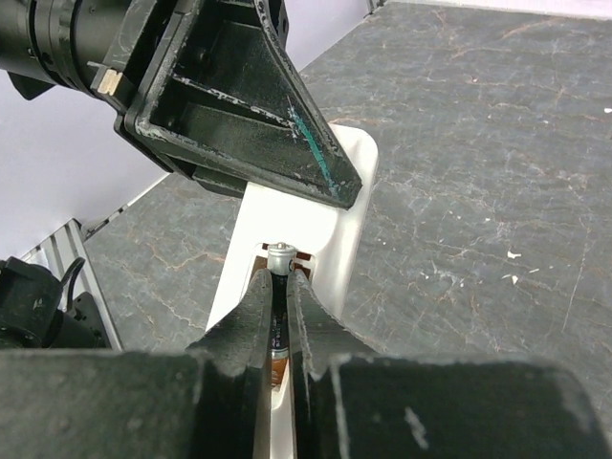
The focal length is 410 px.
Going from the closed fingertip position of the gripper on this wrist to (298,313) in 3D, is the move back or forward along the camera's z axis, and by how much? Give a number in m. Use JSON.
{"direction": "back", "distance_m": 0.048}

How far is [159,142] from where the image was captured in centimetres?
14.9

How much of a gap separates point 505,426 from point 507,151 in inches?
18.65

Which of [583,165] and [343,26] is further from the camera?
[343,26]

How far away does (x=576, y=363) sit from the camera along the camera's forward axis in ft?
1.00

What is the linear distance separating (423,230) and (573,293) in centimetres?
13.8

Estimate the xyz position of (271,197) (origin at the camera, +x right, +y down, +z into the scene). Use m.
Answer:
(-0.014, -0.012, 0.159)

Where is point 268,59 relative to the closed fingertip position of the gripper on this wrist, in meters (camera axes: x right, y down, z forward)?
(-0.006, -0.083, 0.010)

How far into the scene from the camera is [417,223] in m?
0.43

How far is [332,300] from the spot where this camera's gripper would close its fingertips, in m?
0.02

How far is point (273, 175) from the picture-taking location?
0.489ft

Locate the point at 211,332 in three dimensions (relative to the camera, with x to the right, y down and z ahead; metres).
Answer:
(-0.021, 0.022, 0.089)

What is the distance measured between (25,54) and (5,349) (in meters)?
0.32

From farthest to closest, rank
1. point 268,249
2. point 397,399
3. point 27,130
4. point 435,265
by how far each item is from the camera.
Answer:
1. point 27,130
2. point 435,265
3. point 268,249
4. point 397,399

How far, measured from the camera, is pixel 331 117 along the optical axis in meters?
0.61

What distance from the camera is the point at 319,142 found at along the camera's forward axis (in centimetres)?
15.2

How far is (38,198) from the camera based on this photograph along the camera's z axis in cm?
65.5

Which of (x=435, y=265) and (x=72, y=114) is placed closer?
(x=435, y=265)

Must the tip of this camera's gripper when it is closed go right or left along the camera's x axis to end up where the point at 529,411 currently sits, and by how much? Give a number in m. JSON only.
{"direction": "right", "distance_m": 0.026}

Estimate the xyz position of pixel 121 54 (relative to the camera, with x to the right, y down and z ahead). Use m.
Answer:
(-0.067, -0.063, 0.146)

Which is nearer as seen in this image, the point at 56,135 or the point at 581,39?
the point at 581,39

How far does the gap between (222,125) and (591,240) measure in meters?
0.34

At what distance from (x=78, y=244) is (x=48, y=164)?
13.6 cm

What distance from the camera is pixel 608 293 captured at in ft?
1.07

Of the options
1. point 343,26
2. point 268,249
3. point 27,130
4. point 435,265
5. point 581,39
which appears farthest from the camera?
point 343,26

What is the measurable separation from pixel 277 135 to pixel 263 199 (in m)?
0.03

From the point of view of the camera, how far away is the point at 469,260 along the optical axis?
0.39m
